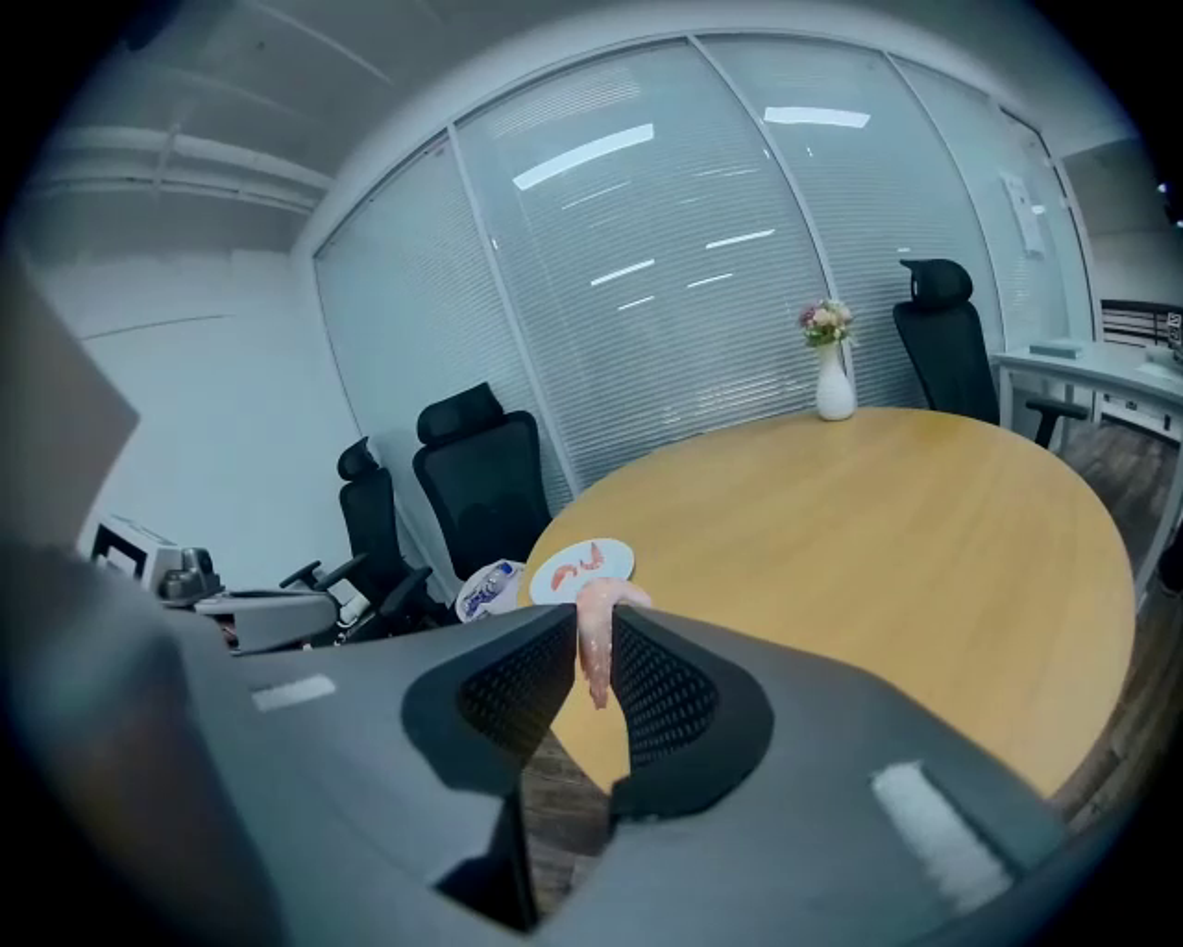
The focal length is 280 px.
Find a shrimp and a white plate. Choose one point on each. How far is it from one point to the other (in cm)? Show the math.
Shrimp: at (597, 668), depth ≈ 9.6 cm
White plate: at (618, 557), depth ≈ 37.5 cm
Offset across the image ≈ 5.4 cm
Depth offset = 37.5 - 9.6 = 27.9 cm
Total distance = √(offset across the image² + depth offset²) = √(5.4² + 27.9²) = 28.4 cm
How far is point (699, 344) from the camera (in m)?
0.808
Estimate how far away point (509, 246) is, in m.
0.815
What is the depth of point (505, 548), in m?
0.970
